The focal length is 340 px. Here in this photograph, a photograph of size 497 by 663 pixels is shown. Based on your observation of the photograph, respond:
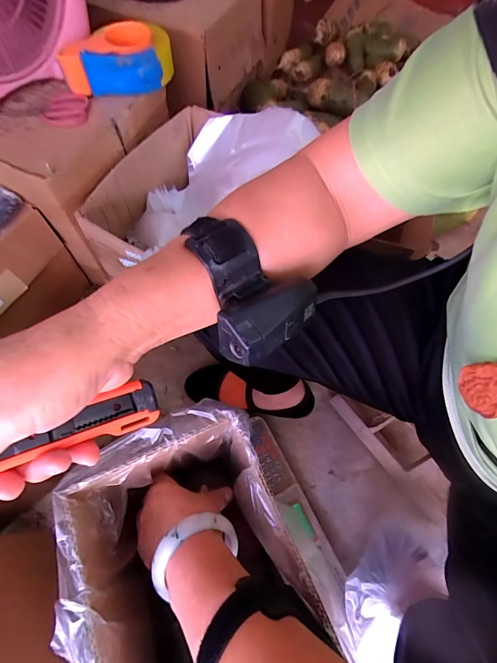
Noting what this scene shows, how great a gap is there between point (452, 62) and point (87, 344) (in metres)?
0.241

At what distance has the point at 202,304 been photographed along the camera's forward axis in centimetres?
21.2

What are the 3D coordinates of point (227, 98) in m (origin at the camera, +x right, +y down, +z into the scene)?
(-0.053, -0.585, 0.851)

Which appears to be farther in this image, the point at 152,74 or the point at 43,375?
the point at 152,74

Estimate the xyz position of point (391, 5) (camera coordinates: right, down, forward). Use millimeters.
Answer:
(524, -1192, 1237)

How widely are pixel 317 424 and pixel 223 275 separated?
504mm

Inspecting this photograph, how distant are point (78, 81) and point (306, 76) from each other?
2.461ft

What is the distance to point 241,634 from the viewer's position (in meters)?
0.183

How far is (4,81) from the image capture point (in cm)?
55.0

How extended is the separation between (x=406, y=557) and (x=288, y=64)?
125.4 cm

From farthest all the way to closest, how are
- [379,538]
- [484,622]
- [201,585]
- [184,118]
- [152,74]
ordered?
[184,118], [152,74], [379,538], [484,622], [201,585]

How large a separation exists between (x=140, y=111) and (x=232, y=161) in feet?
0.580

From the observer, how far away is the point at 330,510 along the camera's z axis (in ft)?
1.903

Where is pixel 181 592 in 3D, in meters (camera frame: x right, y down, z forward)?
(-0.045, 0.177, 0.229)

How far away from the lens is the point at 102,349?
0.173 m

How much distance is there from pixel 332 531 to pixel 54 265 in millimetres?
675

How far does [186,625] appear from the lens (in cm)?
21.6

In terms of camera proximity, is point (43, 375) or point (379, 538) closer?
point (43, 375)

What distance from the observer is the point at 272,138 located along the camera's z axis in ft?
1.911

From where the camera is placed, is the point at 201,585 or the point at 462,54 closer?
the point at 462,54

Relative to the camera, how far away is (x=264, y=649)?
0.170 m

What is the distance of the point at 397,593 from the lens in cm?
43.2

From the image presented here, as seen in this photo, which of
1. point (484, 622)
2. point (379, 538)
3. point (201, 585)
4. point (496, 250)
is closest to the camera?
point (496, 250)
